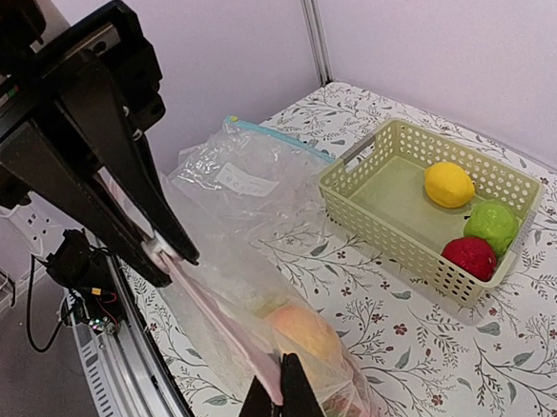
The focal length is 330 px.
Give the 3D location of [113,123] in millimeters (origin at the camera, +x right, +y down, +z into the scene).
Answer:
(-56, -29, 98)

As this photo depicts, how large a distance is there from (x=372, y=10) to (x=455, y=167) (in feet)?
1.386

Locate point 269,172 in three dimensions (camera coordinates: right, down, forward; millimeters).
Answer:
(-15, -59, 535)

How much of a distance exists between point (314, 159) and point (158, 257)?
0.443 meters

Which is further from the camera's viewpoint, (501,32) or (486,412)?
(501,32)

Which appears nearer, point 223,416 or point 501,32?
point 223,416

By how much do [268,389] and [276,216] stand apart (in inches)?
15.20

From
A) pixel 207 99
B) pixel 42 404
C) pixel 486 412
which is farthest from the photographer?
pixel 207 99

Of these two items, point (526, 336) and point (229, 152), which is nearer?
point (526, 336)

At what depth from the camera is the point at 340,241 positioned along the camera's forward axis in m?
0.492

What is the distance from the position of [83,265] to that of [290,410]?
0.516 meters

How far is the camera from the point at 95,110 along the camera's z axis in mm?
96

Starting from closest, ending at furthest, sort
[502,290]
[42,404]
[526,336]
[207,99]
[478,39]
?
[526,336] → [502,290] → [42,404] → [478,39] → [207,99]

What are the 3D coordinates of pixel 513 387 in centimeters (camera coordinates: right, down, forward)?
(27.8, 21.5, 27.5)

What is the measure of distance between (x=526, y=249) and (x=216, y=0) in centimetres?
75.9

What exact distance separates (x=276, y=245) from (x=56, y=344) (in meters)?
0.453

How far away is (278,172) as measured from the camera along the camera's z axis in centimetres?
52.9

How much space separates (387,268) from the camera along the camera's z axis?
17.28 inches

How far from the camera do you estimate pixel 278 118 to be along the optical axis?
0.786 m

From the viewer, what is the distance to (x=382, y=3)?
582 mm

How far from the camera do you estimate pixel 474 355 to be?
32.1cm

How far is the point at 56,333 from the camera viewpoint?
1.596 feet

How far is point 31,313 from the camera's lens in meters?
0.533
